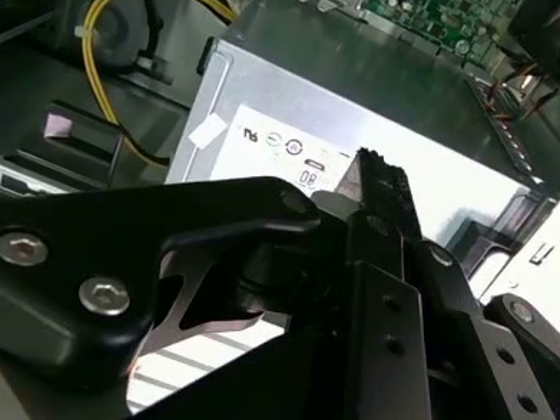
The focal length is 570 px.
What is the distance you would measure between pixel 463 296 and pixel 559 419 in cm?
2.9

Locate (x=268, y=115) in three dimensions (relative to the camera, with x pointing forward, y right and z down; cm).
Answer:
(21.6, -0.4, -3.6)

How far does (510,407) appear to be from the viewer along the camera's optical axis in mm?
76

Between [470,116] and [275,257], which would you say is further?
[470,116]

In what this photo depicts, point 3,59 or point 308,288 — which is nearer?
point 308,288

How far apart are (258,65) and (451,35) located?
172mm

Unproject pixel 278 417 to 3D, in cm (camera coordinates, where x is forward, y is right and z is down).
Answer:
(7.3, 0.0, 2.7)

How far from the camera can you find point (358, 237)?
0.113 meters

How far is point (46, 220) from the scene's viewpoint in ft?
0.278

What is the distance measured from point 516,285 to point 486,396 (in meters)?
0.161

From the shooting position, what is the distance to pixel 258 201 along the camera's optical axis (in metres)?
0.112

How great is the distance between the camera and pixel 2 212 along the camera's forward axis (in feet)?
0.272

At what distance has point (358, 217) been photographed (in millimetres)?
121

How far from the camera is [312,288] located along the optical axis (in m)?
0.112

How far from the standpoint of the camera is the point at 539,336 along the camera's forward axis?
0.349ft

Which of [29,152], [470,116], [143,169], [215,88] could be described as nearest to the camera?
[215,88]

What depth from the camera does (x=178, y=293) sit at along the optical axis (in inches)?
3.93

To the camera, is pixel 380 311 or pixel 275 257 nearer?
pixel 380 311

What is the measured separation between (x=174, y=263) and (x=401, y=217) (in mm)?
62

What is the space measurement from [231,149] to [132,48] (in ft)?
0.587

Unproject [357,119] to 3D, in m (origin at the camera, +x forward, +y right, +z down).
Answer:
(0.213, 0.029, -0.034)

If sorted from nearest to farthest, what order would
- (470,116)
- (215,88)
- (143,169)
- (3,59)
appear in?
1. (215,88)
2. (470,116)
3. (143,169)
4. (3,59)

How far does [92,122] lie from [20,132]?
6.1cm
